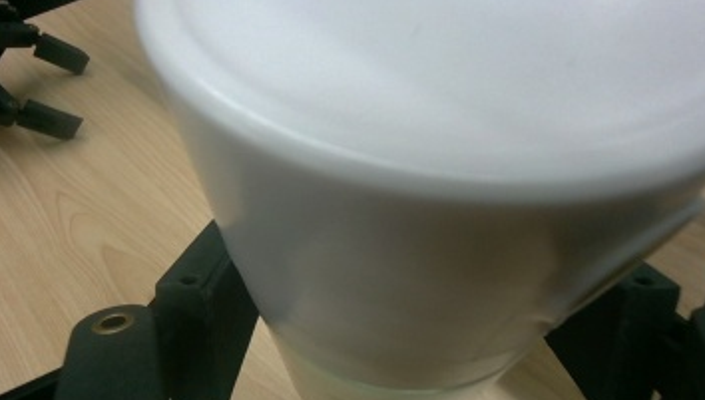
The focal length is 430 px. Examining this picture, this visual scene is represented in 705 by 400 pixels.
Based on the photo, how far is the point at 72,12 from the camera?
0.47m

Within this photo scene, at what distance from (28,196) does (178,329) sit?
0.31 meters

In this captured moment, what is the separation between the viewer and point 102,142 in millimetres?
344

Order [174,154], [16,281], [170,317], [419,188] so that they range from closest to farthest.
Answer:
[419,188]
[170,317]
[16,281]
[174,154]

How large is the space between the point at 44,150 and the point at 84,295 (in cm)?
15.1

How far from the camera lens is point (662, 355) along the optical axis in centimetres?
6.9

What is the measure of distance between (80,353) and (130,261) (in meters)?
0.24

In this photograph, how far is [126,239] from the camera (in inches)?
11.12

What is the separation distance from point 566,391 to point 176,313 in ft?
0.65

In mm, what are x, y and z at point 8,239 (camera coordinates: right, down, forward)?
(-226, 26, 283)

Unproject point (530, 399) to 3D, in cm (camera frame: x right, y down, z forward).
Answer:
(8.4, 9.4, 20.1)

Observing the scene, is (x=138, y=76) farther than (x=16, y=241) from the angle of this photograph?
Yes

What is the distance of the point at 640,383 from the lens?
7.2cm

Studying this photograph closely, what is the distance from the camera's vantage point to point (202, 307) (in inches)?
2.71

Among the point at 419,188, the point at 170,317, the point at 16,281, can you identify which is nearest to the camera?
the point at 419,188

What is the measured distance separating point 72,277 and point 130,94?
0.19 m

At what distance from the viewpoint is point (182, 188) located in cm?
31.1

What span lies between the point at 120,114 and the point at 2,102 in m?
0.08

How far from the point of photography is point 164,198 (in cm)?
30.5

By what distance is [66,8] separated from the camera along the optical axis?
481 millimetres

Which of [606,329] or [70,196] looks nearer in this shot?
[606,329]

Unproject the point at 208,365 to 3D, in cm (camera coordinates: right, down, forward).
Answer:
(-2.4, 2.7, 7.1)

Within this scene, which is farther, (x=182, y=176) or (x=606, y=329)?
(x=182, y=176)
